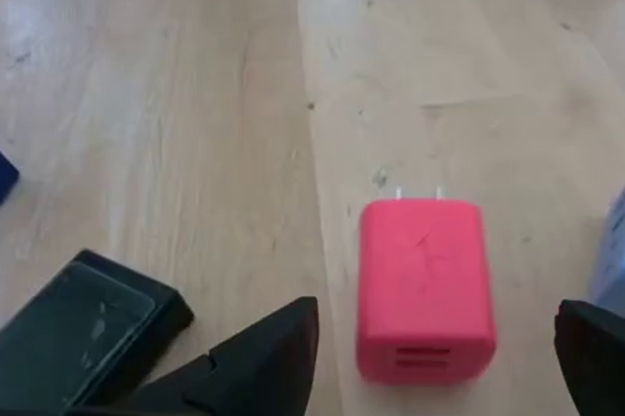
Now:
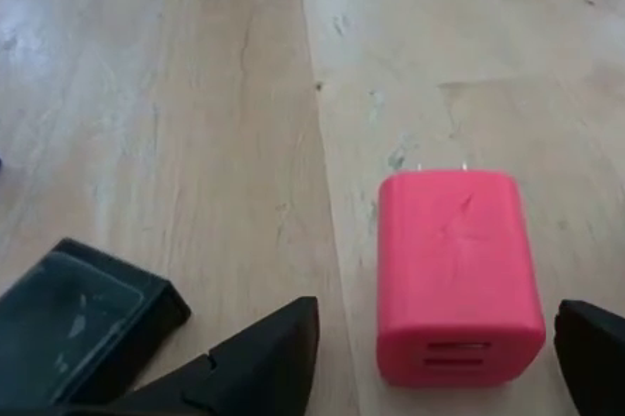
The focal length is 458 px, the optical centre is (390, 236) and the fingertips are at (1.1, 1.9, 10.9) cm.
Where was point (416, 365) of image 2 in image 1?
[390, 366]
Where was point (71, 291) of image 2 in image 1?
[91, 298]
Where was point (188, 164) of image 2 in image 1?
[191, 177]
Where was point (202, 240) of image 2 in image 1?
[204, 248]
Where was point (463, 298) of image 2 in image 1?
[429, 312]
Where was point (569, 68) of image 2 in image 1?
[541, 90]
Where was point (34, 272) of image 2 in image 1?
[58, 281]
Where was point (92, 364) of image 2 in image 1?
[111, 361]
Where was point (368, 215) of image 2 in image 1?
[353, 231]
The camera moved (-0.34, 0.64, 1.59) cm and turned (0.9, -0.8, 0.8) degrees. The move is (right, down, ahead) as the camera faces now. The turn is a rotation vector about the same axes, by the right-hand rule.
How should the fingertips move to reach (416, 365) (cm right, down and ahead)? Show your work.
In image 1: (390, 366)
Lens distortion: small
With the camera's turn undone = (390, 366) rotated by (-0.9, 0.8, -0.8) degrees = (398, 374)
Parallax in x = 398 - 416 = -18 px
Pixels from centre = 398 - 390 = 8 px
Depth = (focal length * move right - pixels from centre * move ahead) / parallax = (458 * (-0.34) - 8 * 1.59) / (-18) = (-155.72 - 12.72) / (-18) = -168.44 / (-18) = 9.4 cm
Right of the camera = (x - centre x) * depth / focal length = (416 - 390) * 9.4 / 458 = 0.5 cm
Down from the camera = (y - centre y) * depth / focal length = (365 - 236) * 9.4 / 458 = 2.6 cm
Offset = (right, down, depth) - fingertips = (0.5, 2.6, 9.4) - (1.1, 1.9, 10.9) = (-0.6, 0.7, -1.5) cm
If I closed now, would that point be between the fingertips? yes
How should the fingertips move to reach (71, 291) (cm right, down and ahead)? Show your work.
In image 1: (91, 298)
Lens distortion: small
With the camera's turn undone = (91, 298) rotated by (-0.9, 0.8, -0.8) degrees = (100, 309)
Parallax in x = 100 - 71 = 29 px
Pixels from centre = 100 - 390 = -290 px
Depth = (focal length * move right - pixels from centre * move ahead) / parallax = (458 * (-0.34) - (-290) * 1.59) / 29 = (-155.72 - (-461.1)) / 29 = 305.38 / 29 = 10.5 cm
Right of the camera = (x - centre x) * depth / focal length = (71 - 390) * 10.5 / 458 = -7.3 cm
Down from the camera = (y - centre y) * depth / focal length = (291 - 236) * 10.5 / 458 = 1.3 cm
Offset = (right, down, depth) - fingertips = (-7.3, 1.3, 10.5) - (1.1, 1.9, 10.9) = (-8.4, -0.6, -0.4) cm
If I closed now, would that point be between the fingertips? no
